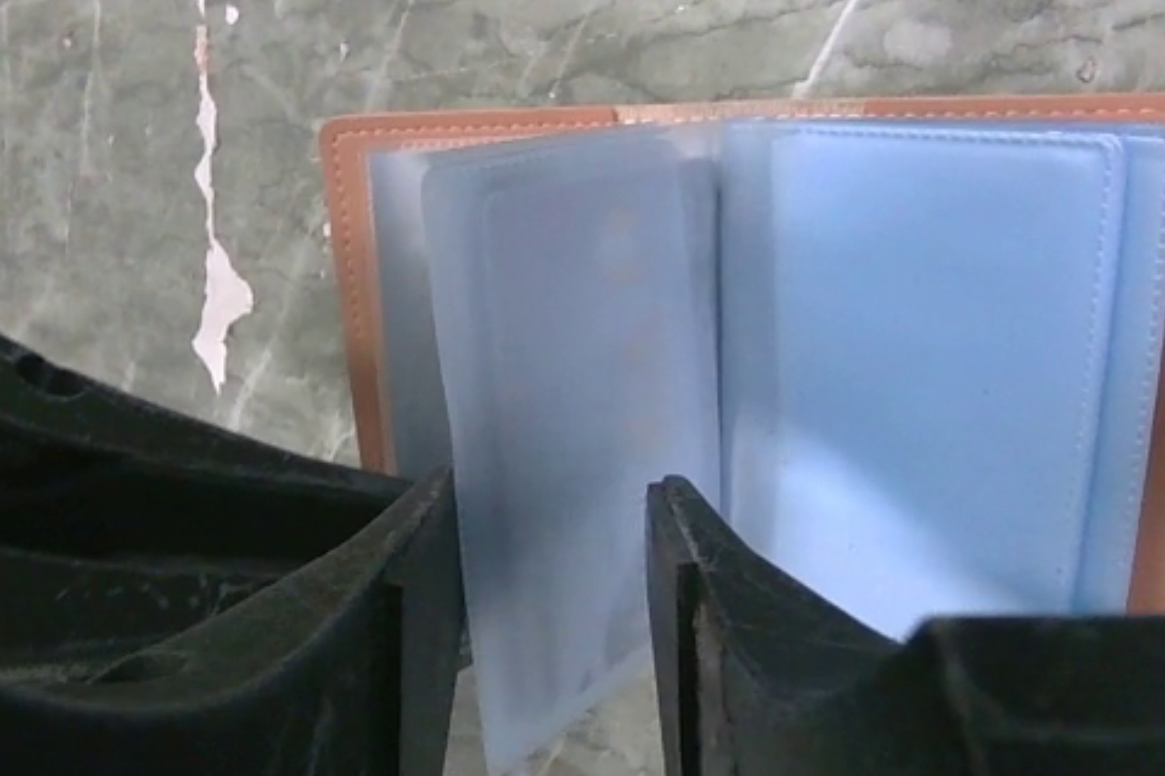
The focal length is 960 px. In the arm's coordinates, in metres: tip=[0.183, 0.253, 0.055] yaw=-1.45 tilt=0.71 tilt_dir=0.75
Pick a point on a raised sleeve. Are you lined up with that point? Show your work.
Raised sleeve: pixel (577, 383)
Where the gripper would land, going straight down: (592, 469)
Error right in the image ≈ -0.003 m
Error up in the image ≈ 0.015 m
Image right, in the arm's axes = (cos(yaw), sin(yaw)) = (cos(-1.45), sin(-1.45)) = (0.121, -0.993)
Image up, in the arm's axes = (-sin(yaw), cos(yaw)) = (0.993, 0.121)
Move = error right · image right + error up · image up = -0.003 · (0.121, -0.993) + 0.015 · (0.993, 0.121) = (0.015, 0.005) m
New position = tip + move = (0.183, 0.253) + (0.015, 0.005) = (0.198, 0.258) m
Distance to move = √(0.015² + 0.005²) = 0.016 m
Lined up (within 0.02 m)? 0.016 < 0.02, so yes
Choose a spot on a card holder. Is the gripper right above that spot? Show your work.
Card holder: pixel (915, 358)
Where the gripper would land, going straight down: (592, 469)
Error right in the image ≈ 0.045 m
Error up in the image ≈ 0.020 m
Image right, in the arm's axes = (cos(yaw), sin(yaw)) = (cos(-1.45), sin(-1.45)) = (0.121, -0.993)
Image up, in the arm's axes = (-sin(yaw), cos(yaw)) = (0.993, 0.121)
Move = error right · image right + error up · image up = 0.045 · (0.121, -0.993) + 0.020 · (0.993, 0.121) = (0.025, -0.042) m
New position = tip + move = (0.183, 0.253) + (0.025, -0.042) = (0.208, 0.211) m
Distance to move = √(0.025² + (-0.042)²) = 0.049 m
Lined up (within 0.02 m)? 0.049 ≥ 0.02, so no
